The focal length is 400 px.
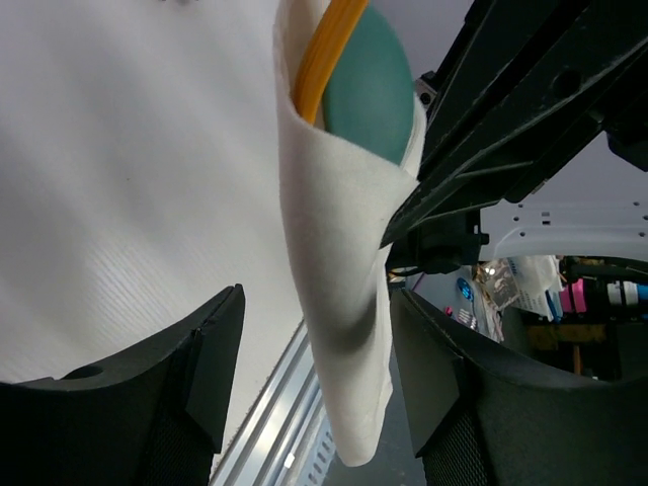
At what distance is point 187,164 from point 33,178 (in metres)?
0.113

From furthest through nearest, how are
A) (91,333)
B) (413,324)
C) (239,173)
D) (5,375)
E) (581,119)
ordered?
1. (239,173)
2. (91,333)
3. (5,375)
4. (581,119)
5. (413,324)

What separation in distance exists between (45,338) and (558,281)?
1.174 m

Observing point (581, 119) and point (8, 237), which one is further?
point (8, 237)

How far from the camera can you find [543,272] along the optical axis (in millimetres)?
963

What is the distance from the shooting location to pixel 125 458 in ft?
0.204

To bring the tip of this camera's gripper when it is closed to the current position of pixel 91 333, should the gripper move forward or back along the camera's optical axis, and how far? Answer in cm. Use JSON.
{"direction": "forward", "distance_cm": 10.4}

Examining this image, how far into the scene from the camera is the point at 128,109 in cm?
29.2

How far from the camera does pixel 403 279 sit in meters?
0.594

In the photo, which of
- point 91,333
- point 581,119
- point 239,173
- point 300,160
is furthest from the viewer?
point 239,173

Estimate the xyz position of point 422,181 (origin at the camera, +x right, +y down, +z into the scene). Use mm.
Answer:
(34, -22, 140)

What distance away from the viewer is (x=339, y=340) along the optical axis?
0.132 m

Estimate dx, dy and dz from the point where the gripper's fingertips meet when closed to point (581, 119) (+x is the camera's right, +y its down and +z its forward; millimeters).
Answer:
(104, -67, 5)

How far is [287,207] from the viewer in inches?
3.97

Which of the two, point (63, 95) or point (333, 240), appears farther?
point (63, 95)

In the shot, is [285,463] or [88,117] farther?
[285,463]

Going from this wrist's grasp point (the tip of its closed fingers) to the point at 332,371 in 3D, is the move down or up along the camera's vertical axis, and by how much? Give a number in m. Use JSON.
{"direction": "down", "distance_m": 0.027}

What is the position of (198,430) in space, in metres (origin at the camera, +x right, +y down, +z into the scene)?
(-0.029, 0.043, 0.092)

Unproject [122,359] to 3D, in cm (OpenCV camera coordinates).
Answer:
(-4.1, 2.3, 8.0)

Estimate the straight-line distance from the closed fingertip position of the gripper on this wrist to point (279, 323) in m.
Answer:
0.252

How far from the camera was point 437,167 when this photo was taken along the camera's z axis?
139 millimetres

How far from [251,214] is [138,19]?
180mm

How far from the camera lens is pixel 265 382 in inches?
14.46

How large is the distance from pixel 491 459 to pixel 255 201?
34.1 cm

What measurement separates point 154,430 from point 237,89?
36.9cm

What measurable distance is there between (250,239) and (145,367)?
30.3cm

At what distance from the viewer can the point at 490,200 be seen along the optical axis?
18.1 centimetres
